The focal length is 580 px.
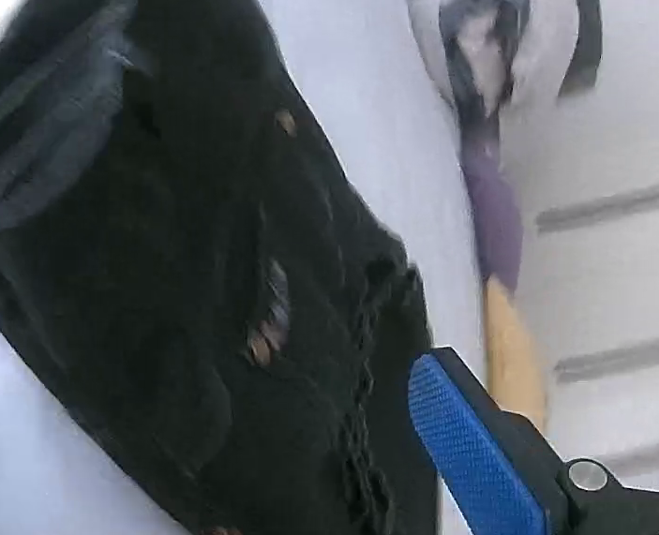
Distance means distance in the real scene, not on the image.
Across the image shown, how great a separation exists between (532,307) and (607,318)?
1.434 ft

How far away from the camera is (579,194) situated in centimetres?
298.6

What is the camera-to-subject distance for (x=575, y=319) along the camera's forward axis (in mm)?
2942

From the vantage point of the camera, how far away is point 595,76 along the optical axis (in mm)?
2576

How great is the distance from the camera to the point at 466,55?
1.229 metres

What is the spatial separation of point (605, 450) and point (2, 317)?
3.181 metres

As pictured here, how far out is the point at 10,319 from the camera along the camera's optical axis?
132 millimetres

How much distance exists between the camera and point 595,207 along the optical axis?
9.651ft

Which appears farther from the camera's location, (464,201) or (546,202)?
(546,202)

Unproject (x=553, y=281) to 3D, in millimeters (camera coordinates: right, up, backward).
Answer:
(1242, -102, -3018)

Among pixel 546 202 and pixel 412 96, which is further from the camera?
pixel 546 202

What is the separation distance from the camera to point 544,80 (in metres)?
1.465

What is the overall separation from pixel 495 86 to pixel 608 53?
1554mm

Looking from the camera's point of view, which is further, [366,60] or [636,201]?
[636,201]

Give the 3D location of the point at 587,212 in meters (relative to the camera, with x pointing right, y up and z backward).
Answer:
(1.439, 0.257, -2.958)

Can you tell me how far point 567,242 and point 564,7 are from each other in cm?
176.6

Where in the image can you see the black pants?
(189, 233)

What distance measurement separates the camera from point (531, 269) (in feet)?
10.088
